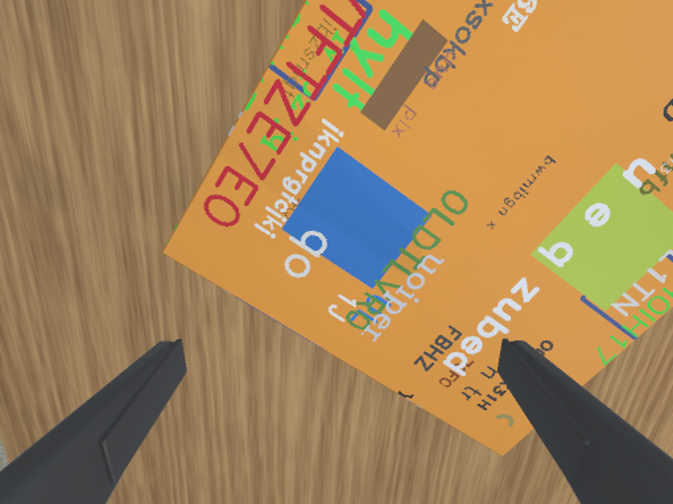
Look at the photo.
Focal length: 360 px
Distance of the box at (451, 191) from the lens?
122 mm
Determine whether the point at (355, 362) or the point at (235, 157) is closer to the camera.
the point at (235, 157)
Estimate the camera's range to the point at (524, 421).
154 mm
